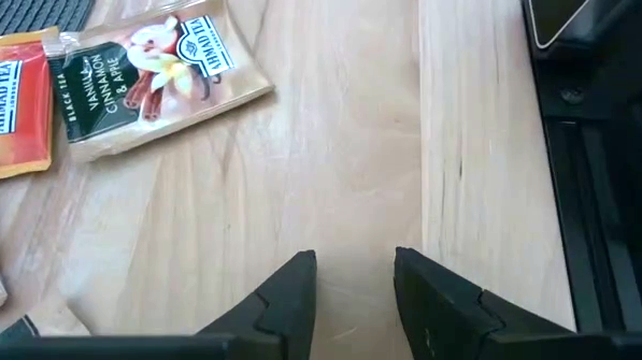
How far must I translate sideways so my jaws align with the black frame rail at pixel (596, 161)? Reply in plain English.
Roughly 8.5cm right.
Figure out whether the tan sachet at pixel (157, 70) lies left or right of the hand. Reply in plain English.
That's left.
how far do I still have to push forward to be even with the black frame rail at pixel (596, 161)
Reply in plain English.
It's 2.0cm.
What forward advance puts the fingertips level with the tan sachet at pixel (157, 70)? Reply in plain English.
5.1cm or so.
